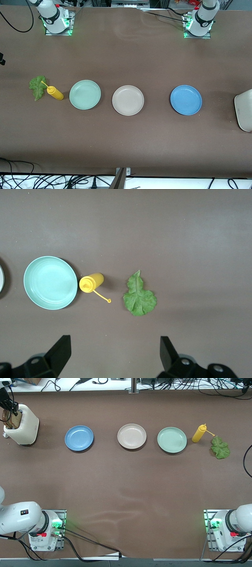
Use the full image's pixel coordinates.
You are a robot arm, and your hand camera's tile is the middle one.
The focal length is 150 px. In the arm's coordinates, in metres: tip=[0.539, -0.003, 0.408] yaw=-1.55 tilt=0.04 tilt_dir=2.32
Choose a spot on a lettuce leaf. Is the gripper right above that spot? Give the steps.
Lettuce leaf: pixel (139, 296)
Spot straight below the gripper: (126, 284)
Offset right in the image ≈ 0.046 m
Offset up in the image ≈ -0.041 m
Image right, in the arm's axes = (cos(yaw), sin(yaw)) = (cos(-1.55), sin(-1.55)) = (0.021, -1.000)
Image up, in the arm's axes = (-sin(yaw), cos(yaw)) = (1.000, 0.021)
Move = offset right · image right + offset up · image up = 0.046 · (0.021, -1.000) + (-0.041) · (1.000, 0.021) = (-0.040, -0.047) m
Target = tip + move = (0.539, -0.003) + (-0.040, -0.047) = (0.499, -0.050) m
Length of the move = √((-0.040)² + (-0.047)²) = 0.062 m
Lined up (within 0.02 m)? 0.062 ≥ 0.02, so no
